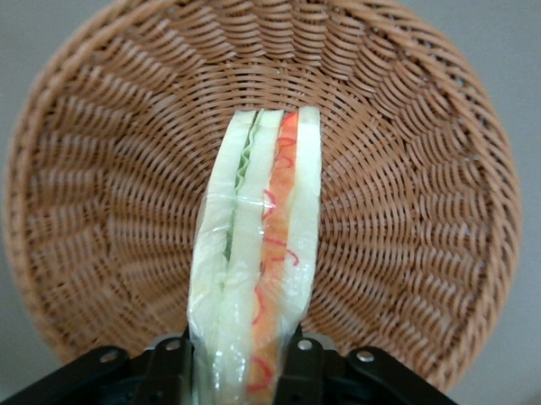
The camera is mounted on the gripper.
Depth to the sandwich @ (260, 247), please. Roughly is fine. Approximately 6 inches.
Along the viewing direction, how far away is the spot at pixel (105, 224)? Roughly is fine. Approximately 10 inches.
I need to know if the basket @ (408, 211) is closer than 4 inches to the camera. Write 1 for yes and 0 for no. 0
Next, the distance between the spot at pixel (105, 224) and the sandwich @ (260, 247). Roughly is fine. Approximately 6 inches.
